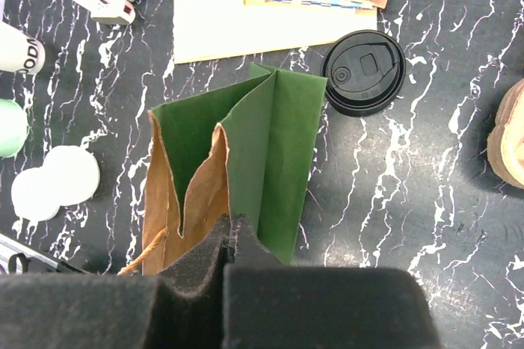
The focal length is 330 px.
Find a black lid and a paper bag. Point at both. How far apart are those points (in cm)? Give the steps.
Black lid: pixel (363, 66), depth ≈ 34.1 cm
Paper bag: pixel (235, 132), depth ≈ 14.5 cm
Gap across the image ≈ 16.2 cm
Depth gap = 34.1 - 14.5 = 19.6 cm
Straight-line distance = √(gap across the image² + depth gap²) = √(16.2² + 19.6²) = 25.4 cm
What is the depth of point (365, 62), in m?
0.340
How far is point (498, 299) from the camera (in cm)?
33.3
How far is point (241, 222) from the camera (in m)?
0.131
